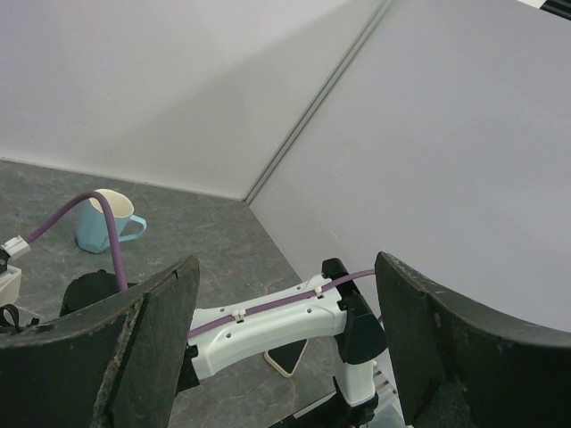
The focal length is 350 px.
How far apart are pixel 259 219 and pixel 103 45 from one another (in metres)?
0.731

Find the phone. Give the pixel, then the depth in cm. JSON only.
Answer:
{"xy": [290, 357], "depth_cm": 78.8}

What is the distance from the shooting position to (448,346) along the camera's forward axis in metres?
0.081

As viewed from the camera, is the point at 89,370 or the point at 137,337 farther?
the point at 137,337

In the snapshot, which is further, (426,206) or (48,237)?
(426,206)

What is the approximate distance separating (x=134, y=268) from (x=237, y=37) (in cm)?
61.7

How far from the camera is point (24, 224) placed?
64.7 cm

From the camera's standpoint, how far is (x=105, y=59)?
74.7cm

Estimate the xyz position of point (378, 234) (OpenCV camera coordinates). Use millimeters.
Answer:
(252, 56, 1002)

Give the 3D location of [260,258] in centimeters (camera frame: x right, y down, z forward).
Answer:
(-8.9, 12.9, 105.6)

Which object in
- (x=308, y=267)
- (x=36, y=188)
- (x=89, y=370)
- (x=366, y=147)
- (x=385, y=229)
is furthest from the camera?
(x=308, y=267)

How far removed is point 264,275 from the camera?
39.35 inches

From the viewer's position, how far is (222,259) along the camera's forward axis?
934 mm

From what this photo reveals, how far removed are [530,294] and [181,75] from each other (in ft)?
3.164

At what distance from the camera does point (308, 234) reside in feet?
3.776

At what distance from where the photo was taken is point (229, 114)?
1.029 metres

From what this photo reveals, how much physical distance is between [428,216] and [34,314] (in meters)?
0.865

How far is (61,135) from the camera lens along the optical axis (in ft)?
2.618
